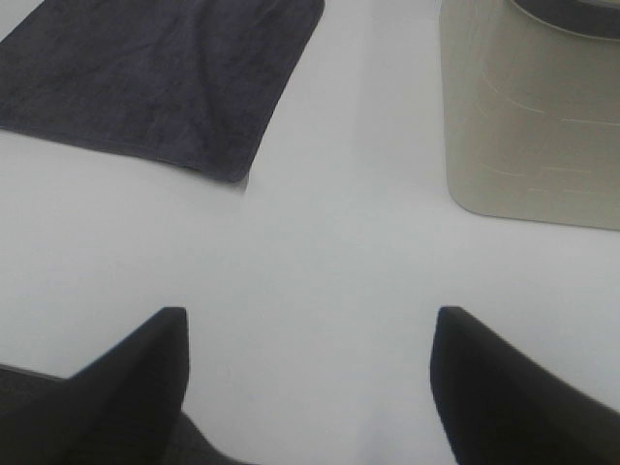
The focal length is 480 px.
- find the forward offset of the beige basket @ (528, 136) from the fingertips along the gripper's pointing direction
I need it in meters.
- 0.219 m
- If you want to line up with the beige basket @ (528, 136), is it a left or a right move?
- right
